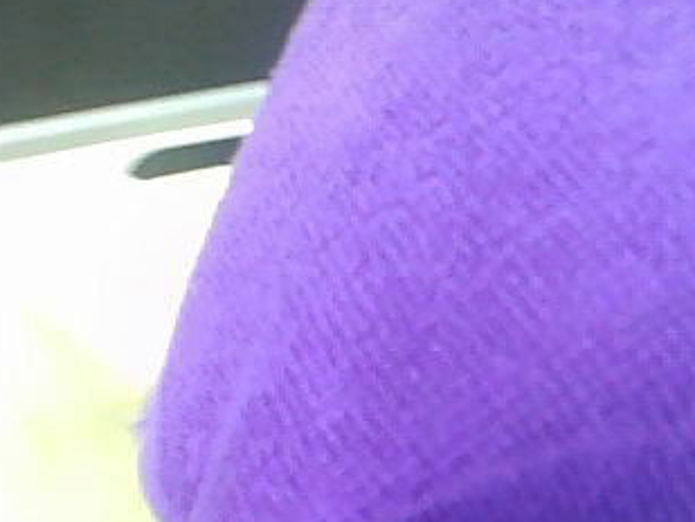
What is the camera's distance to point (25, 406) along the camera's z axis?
404 mm

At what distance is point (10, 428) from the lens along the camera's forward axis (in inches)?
15.87

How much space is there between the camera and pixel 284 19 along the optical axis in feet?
1.86

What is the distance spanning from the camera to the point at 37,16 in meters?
0.56

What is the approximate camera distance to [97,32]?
1.827 ft

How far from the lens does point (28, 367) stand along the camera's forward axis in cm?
39.7

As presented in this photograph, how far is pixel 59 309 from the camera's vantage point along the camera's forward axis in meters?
0.39
